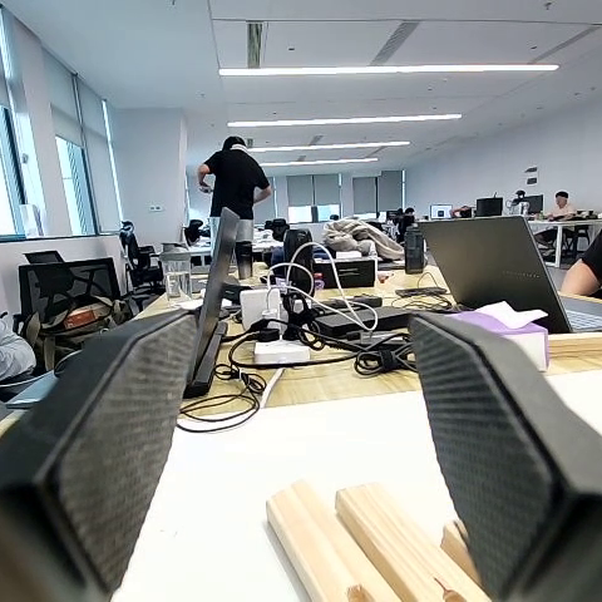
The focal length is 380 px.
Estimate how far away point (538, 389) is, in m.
0.06
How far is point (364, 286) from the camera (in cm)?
138.0
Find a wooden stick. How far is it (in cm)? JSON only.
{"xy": [422, 573], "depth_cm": 21.4}
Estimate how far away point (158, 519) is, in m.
0.29
